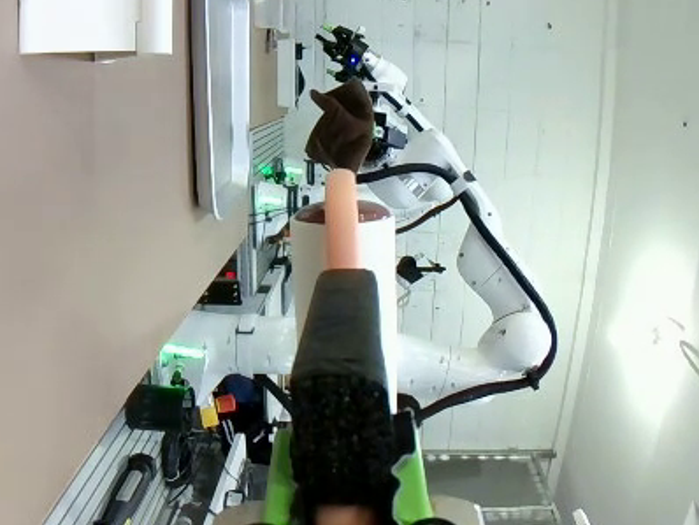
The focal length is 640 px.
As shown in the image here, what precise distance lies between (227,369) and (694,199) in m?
2.558

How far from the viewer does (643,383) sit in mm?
3228

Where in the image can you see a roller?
(343, 239)

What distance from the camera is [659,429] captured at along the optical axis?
297.0cm

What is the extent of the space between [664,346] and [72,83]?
3.222m

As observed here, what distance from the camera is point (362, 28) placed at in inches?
152.57

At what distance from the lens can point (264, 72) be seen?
2.436 m

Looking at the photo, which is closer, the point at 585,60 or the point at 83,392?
the point at 83,392

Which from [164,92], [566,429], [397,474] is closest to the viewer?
[397,474]

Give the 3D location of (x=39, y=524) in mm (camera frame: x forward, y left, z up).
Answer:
(409, 228, -197)

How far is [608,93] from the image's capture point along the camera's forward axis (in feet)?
12.394

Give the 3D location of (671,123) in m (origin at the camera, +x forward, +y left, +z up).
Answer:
(2.991, -1.690, 0.711)

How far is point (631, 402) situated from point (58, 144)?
3538 mm

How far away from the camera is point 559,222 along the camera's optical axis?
4.038m

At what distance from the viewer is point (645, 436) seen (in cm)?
311.1

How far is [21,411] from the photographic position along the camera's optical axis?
0.394 metres

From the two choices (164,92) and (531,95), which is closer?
(164,92)

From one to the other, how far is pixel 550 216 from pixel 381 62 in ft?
7.213
